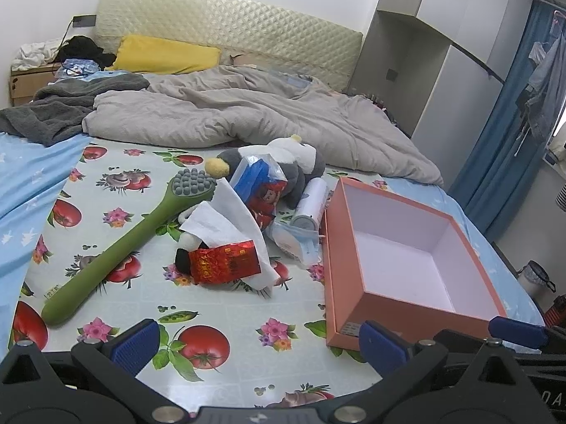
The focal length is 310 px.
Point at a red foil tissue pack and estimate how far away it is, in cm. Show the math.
Pixel: (223, 264)
Edges: (190, 269), (257, 258)
Size in pixels = sqrt((257 - 190)^2 + (269 - 258)^2) = 68 px
True size ≈ 10.3 cm
Depth = focal length * true size / size in pixels = 310 * 10.3 / 68 = 47.0 cm
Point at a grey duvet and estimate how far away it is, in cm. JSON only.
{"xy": [220, 104], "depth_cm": 88.9}
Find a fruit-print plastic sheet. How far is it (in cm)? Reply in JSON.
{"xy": [234, 346], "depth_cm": 40.5}
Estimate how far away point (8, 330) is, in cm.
29.6
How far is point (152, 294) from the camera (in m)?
0.434
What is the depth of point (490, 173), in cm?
196.0
